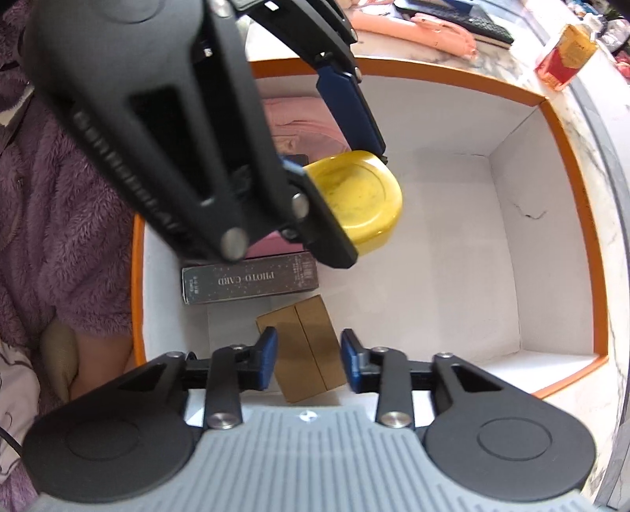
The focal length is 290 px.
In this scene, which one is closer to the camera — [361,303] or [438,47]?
[361,303]

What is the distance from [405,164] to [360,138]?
11.7 cm

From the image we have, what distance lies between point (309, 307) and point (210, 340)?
115 mm

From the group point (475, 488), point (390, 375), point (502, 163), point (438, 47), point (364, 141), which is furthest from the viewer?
point (438, 47)

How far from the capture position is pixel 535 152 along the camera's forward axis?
17.2 centimetres

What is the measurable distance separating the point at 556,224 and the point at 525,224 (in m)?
0.037

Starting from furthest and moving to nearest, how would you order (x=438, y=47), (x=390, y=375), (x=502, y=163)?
(x=438, y=47) → (x=502, y=163) → (x=390, y=375)

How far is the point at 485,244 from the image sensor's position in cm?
23.9

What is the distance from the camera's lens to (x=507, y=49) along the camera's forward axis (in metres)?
0.310

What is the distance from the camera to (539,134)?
0.535 ft

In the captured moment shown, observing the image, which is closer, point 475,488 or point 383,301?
point 475,488

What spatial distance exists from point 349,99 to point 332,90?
1.0cm

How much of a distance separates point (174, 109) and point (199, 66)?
0.059 ft

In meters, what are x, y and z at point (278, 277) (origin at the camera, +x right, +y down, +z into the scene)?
(-0.019, 0.007, 0.179)

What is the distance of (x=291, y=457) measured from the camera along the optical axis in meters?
0.045

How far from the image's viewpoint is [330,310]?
22.8cm

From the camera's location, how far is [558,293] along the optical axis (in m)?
0.167

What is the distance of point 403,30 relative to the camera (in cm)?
28.7

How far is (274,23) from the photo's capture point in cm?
9.9

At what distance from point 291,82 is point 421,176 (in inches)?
5.64

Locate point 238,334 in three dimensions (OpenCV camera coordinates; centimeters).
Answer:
(-5.6, 5.4, 22.1)

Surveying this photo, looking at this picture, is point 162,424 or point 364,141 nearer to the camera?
point 162,424

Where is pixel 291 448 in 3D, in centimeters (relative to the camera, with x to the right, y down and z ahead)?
(-0.4, 3.4, 4.8)
